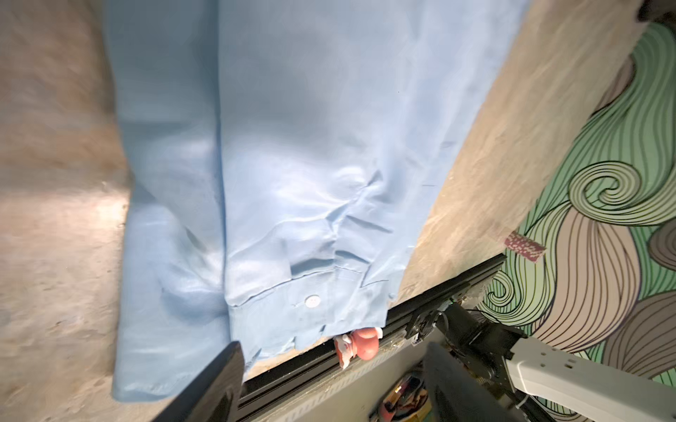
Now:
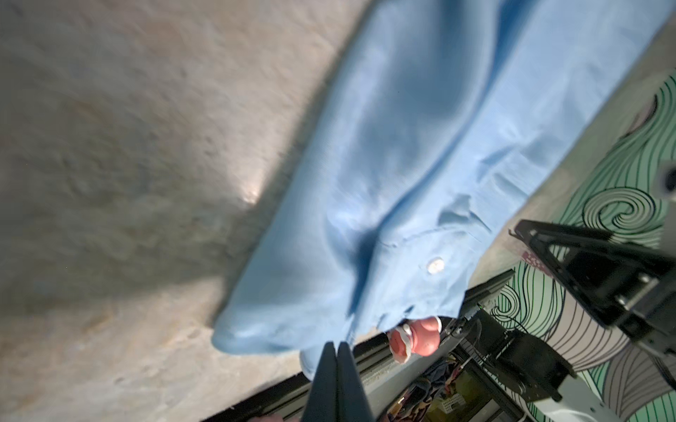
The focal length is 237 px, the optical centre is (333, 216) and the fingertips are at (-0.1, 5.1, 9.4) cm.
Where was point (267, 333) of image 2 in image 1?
[146, 388]
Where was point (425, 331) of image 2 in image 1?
[362, 339]
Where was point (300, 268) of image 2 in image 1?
[151, 342]
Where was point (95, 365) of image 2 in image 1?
[24, 413]
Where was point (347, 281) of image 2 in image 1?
[214, 332]
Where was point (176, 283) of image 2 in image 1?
[63, 358]
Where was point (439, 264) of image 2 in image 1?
[316, 300]
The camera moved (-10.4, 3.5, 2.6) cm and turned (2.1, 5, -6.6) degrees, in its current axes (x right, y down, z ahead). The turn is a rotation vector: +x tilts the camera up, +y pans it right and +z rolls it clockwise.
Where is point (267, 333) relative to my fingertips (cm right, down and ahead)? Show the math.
Same point in image 1: (146, 388)
Lens distortion: small
With the camera's turn undone = (146, 388) rotated by (-2.1, -5, 6.6) degrees = (82, 390)
Shift in x = 82 - 267 = -185 px
Pixels from centre = 82 - 333 = -251 px
Depth = (focal length * move right - pixels from centre * move ahead) / shift = (237 * (-10.4) - (-251) * 2.6) / (-185) = (-2464.8 - (-652.6)) / (-185) = -1812.2 / (-185) = 9.8 cm
Right of the camera ~ -2.7 cm
Down from the camera ~ 4.5 cm
Offset = (right, down, depth) - fingertips = (-2.7, 4.5, 9.8) - (-0.1, 5.1, 9.4) = (-2.6, -0.6, 0.4) cm
Is that point where the fingertips would close? maybe
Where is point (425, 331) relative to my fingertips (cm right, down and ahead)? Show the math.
Same point in image 1: (362, 339)
Lens distortion: small
With the camera's turn undone = (362, 339) rotated by (-2.1, -5, 6.6) degrees = (327, 351)
Shift in x = 327 - 425 = -98 px
Pixels from centre = 327 - 333 = -6 px
Depth = (focal length * move right - pixels from centre * move ahead) / shift = (237 * (-10.4) - (-6) * 2.6) / (-98) = (-2464.8 - (-15.6)) / (-98) = -2449.2 / (-98) = 25.0 cm
Right of the camera ~ 9.7 cm
Down from the camera ~ 11.4 cm
Offset = (right, down, depth) - fingertips = (9.7, 11.4, 25.0) - (-0.1, 5.1, 9.4) = (9.8, 6.3, 15.6) cm
Is that point where the fingertips would close? no
